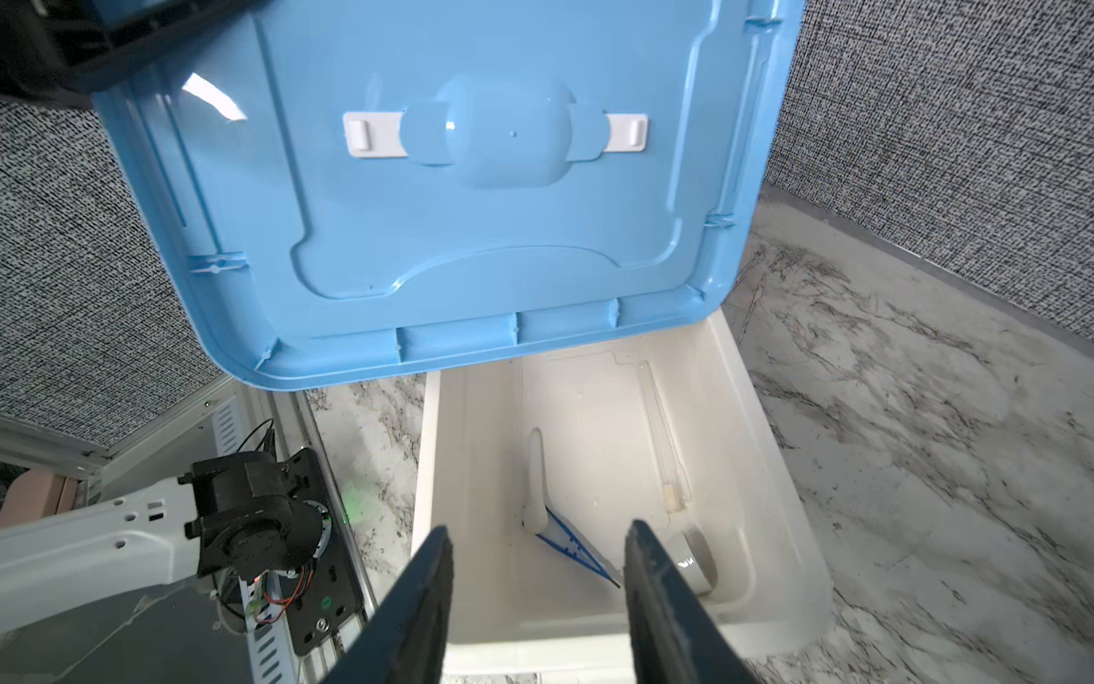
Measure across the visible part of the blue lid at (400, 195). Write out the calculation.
Physical size ≈ 27.9 cm
Opposite edges: (133, 195), (757, 195)
Size in the image = 757 - 133 = 624 px
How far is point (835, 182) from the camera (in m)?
0.53
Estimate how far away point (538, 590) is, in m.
0.37
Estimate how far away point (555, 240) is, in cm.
19.5
